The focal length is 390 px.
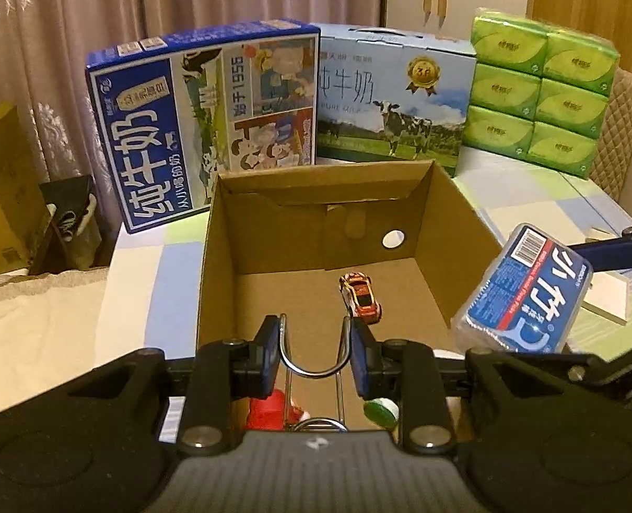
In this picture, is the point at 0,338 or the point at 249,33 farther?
the point at 0,338

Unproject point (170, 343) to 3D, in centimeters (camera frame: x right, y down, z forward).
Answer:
(-13.9, 8.5, 35.1)

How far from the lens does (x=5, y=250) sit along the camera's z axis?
31.42 inches

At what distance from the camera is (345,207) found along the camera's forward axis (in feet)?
1.226

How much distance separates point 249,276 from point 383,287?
0.143 m

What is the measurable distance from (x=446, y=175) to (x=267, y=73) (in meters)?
0.241

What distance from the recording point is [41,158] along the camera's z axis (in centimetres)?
131.6

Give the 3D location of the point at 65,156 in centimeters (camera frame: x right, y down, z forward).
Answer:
(-104.8, -40.0, 134.7)

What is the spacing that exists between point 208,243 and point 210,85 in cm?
22.7

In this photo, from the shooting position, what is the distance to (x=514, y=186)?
565 mm

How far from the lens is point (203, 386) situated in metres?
0.079

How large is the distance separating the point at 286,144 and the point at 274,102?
0.212ft

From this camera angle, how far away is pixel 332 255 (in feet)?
1.359

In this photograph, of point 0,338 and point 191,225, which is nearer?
point 191,225

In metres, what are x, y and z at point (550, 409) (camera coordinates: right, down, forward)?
(0.046, 0.031, 0.062)

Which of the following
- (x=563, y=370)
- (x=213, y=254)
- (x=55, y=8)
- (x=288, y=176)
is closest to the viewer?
(x=563, y=370)

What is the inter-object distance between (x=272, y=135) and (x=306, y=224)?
0.533 ft

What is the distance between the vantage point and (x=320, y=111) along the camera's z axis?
0.563m

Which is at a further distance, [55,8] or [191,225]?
[55,8]

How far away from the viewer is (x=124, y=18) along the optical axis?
3.523 ft

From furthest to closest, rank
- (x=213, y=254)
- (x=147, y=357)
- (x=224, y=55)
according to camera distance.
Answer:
(x=224, y=55) → (x=213, y=254) → (x=147, y=357)

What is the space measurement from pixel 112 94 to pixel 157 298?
224mm

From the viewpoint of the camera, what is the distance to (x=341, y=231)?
1.296 feet
